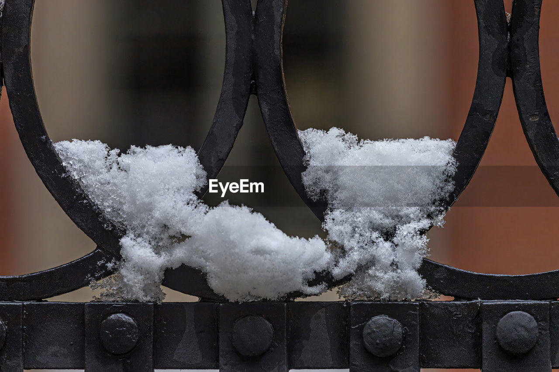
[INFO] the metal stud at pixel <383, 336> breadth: 0.020m
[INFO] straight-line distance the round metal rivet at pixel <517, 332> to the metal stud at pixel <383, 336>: 0.066m
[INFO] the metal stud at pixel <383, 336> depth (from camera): 0.300m
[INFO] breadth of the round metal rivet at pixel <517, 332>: 0.021m
